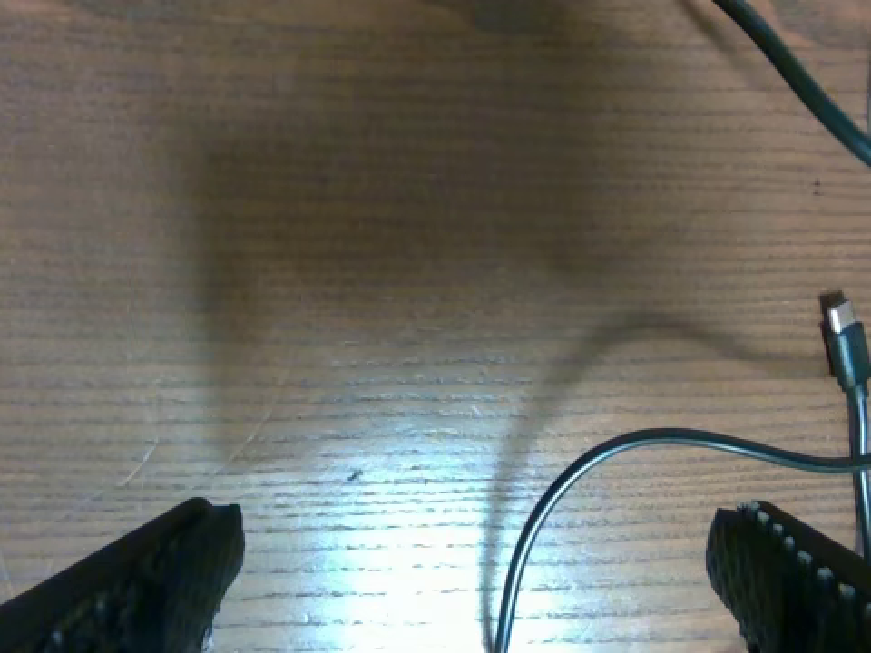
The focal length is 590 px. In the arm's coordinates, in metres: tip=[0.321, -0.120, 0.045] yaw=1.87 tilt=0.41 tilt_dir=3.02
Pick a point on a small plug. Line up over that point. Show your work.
Small plug: at (844, 334)
Where the gripper would land: (437, 441)
Gap right in the image ≈ 0.110 m
Gap up in the image ≈ 0.027 m
Image right, in the arm's axes = (cos(yaw), sin(yaw)) = (cos(1.87), sin(1.87)) = (-0.295, 0.956)
Image up, in the arm's axes = (-sin(yaw), cos(yaw)) = (-0.956, -0.295)
Move = gap right × image right + gap up × image up = 0.110 × (-0.295, 0.956) + 0.027 × (-0.956, -0.295) = (-0.058, 0.097) m
Target = tip + move = (0.321, -0.120) + (-0.058, 0.097) = (0.263, -0.023) m
Distance to move = √((-0.058)² + 0.097²) = 0.113 m
Lined up already (within 0.02 m)? 0.113 ≥ 0.02, so no
